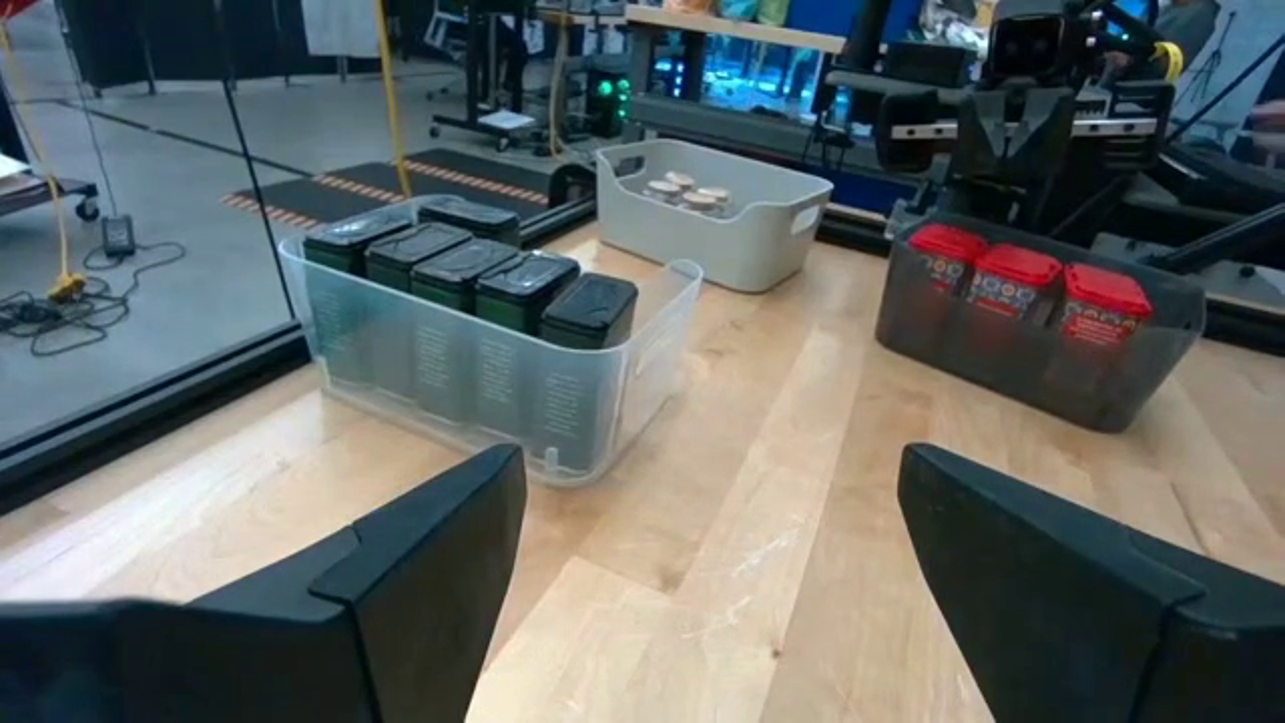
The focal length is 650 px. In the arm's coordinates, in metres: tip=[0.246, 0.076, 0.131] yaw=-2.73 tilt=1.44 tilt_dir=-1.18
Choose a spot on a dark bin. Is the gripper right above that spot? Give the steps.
Dark bin: pixel (1045, 362)
Where the gripper would land: below the image
Offset right in the image: about 0.268 m
Offset up in the image: about 0.297 m
Image right, in the arm's axes = (cos(yaw), sin(yaw)) = (cos(-2.73), sin(-2.73)) = (-0.916, -0.400)
Image up, in the arm's axes = (-sin(yaw), cos(yaw)) = (0.400, -0.916)
Move = offset right * image right + offset up * image up = 0.268 * (-0.916, -0.400) + 0.297 * (0.400, -0.916) = (-0.127, -0.379) m
New position = tip + move = (0.246, 0.076) + (-0.127, -0.379) = (0.119, -0.303) m
Distance to move = sqrt((-0.127)^2 + (-0.379)^2) = 0.400 m
Lined up (within 0.02 m)? 0.400 >= 0.02, so no
